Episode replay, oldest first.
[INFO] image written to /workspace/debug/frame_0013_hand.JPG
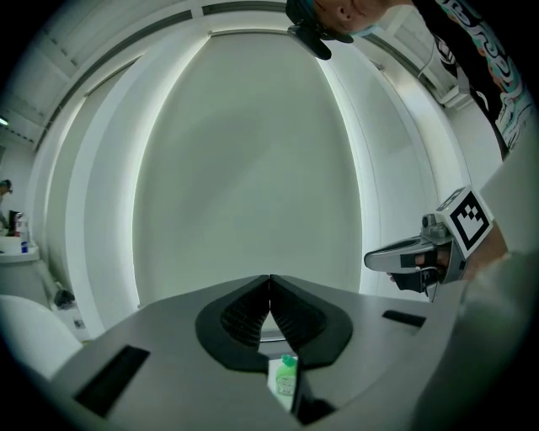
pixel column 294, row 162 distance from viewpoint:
15.5 inches
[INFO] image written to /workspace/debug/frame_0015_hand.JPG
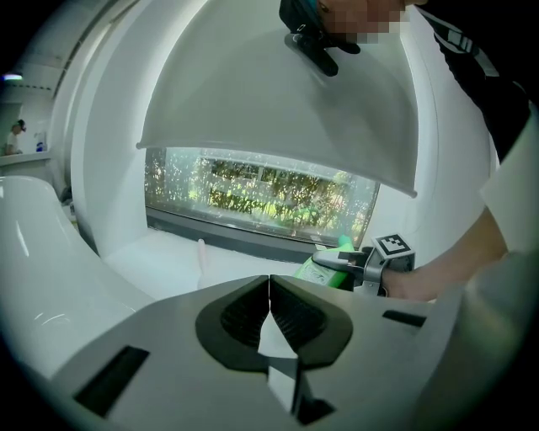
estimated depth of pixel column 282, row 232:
22.4 inches
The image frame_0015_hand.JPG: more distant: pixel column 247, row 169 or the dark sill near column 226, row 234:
Pixel column 247, row 169
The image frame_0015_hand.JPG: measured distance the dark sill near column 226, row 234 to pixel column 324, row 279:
14.4 inches
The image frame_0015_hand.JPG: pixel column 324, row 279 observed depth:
9.0 inches
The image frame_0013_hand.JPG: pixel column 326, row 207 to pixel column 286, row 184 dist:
6.0 inches
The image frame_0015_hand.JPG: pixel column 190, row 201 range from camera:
25.1 inches
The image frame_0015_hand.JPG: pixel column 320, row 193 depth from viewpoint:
22.9 inches
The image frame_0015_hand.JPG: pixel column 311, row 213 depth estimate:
23.8 inches
